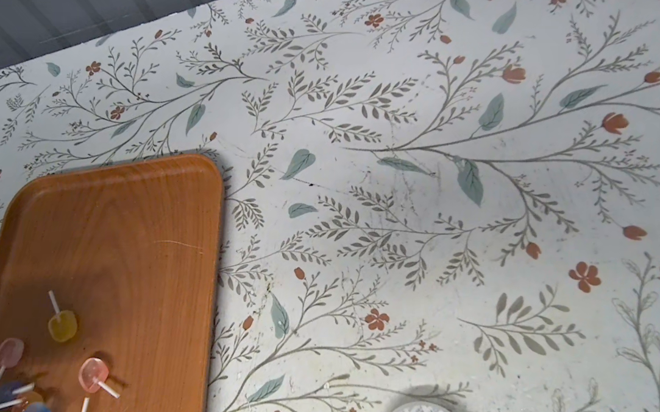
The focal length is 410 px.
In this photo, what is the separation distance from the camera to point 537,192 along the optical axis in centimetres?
28.0

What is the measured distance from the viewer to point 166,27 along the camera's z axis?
432mm

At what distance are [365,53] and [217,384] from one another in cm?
27.2

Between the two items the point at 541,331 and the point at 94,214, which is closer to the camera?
the point at 541,331

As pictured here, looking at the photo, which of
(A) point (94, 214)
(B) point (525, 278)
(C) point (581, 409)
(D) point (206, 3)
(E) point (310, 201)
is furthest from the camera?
(D) point (206, 3)

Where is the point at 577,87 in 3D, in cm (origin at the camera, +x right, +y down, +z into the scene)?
(17.1, -7.5, 30.5)

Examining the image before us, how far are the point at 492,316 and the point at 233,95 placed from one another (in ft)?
0.890

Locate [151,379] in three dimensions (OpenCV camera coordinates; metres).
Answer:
(-0.129, 0.117, 0.277)

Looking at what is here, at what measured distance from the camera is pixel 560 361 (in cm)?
23.6

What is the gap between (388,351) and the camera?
25.7 centimetres

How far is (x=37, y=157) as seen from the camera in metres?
0.399

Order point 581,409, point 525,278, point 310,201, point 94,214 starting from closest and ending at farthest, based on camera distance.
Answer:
point 581,409
point 525,278
point 310,201
point 94,214

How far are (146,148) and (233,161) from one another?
92 millimetres

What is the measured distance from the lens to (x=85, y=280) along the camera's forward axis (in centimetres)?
32.3

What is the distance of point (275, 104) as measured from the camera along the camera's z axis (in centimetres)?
35.8

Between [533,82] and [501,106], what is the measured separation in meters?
0.028

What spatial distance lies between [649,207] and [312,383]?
231 mm

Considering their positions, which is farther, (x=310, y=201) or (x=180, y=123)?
(x=180, y=123)

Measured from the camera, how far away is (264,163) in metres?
0.336

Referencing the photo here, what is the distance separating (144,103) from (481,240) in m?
0.324

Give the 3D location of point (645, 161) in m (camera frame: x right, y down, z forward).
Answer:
(0.197, -0.024, 0.274)

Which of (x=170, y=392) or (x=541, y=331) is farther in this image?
(x=170, y=392)

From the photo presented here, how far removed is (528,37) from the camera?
331 mm
